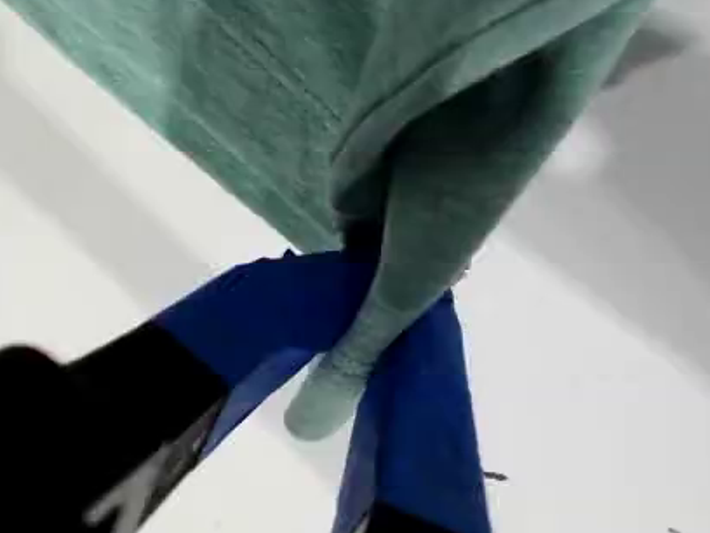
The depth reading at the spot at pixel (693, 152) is 4.9 inches.
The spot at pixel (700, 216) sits 5.1 inches from the camera.
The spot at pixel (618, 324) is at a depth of 5.8 inches.
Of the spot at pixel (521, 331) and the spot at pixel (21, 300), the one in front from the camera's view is the spot at pixel (521, 331).
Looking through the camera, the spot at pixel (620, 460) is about 6.6 inches away.
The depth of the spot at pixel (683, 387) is 5.9 inches.
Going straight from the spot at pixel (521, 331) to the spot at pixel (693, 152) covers 1.9 inches.
